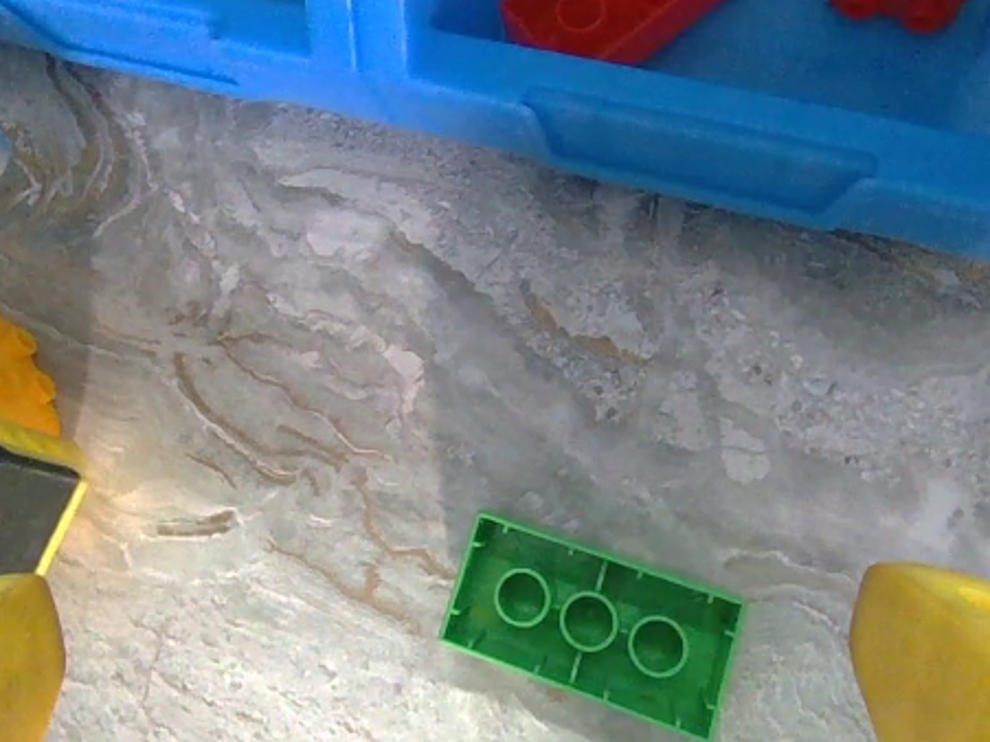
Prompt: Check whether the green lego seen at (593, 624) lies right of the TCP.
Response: Yes

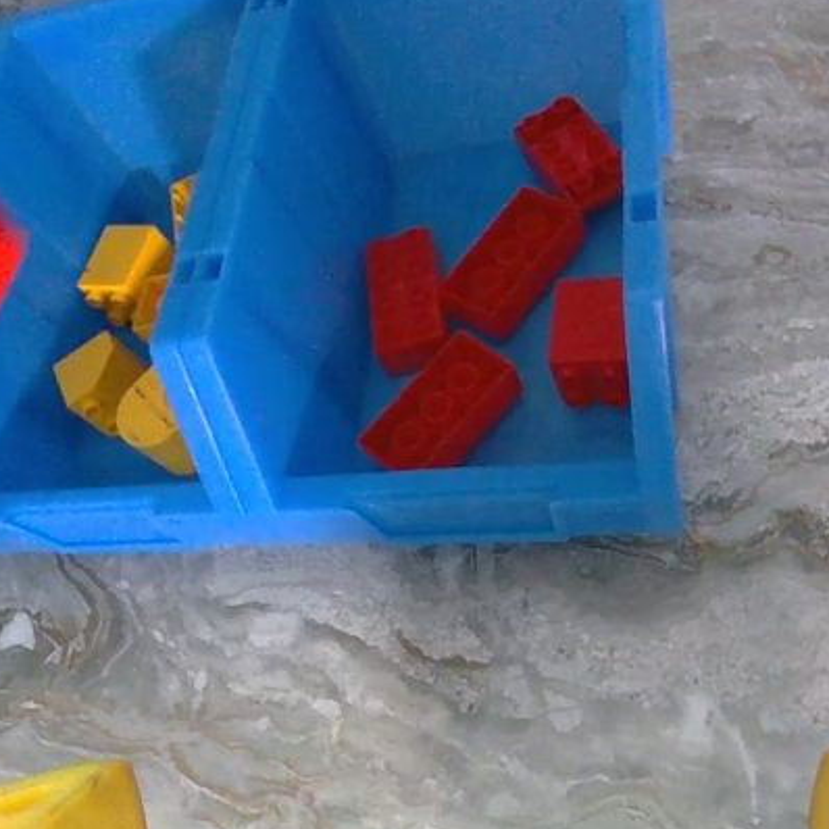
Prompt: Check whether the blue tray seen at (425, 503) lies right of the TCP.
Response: No

